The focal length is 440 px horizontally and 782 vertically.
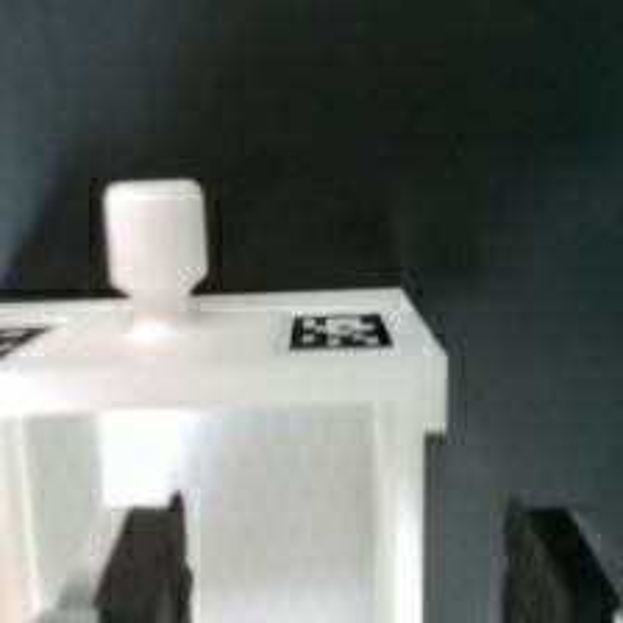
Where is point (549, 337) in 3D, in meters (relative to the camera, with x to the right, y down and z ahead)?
(0.062, 0.005, 0.118)

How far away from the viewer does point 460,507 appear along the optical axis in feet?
0.409

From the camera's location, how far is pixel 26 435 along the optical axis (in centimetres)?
12.1

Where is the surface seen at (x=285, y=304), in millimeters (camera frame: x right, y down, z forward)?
(-8, 0, 112)

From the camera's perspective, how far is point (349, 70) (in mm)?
109

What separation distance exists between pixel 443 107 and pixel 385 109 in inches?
0.57

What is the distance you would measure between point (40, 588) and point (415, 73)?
0.435 feet

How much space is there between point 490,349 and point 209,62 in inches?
3.32

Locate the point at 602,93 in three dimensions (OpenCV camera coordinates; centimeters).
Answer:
(7.2, -3.0, 11.0)

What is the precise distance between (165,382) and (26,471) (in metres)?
0.066

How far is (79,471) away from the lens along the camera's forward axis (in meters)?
0.124

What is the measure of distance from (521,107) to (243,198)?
7.1 centimetres

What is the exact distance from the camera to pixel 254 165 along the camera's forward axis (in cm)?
11.2

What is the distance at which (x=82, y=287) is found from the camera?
0.116 meters

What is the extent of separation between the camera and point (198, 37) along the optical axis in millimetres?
108

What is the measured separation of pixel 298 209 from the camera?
114 mm

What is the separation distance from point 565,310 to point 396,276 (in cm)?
4.5

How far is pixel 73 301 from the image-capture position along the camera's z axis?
0.383 feet
